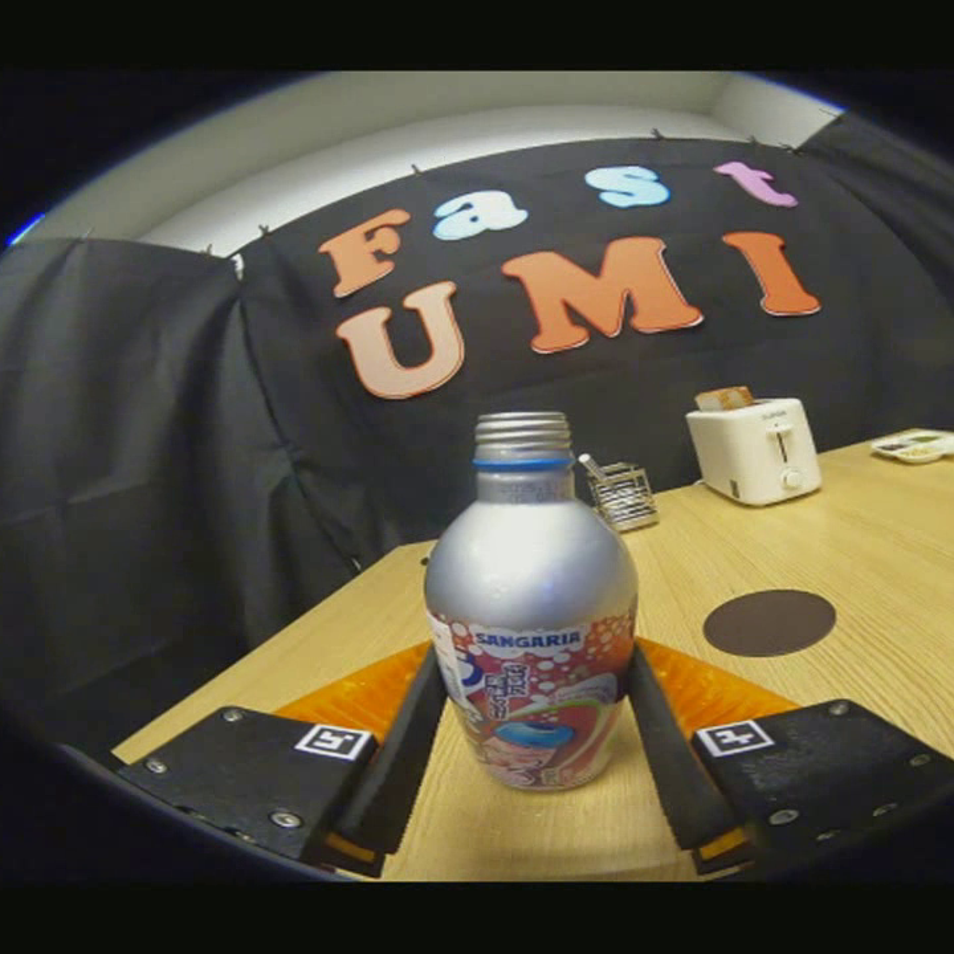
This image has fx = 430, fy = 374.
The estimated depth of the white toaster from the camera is 502 mm.
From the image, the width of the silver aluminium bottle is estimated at 55 mm.
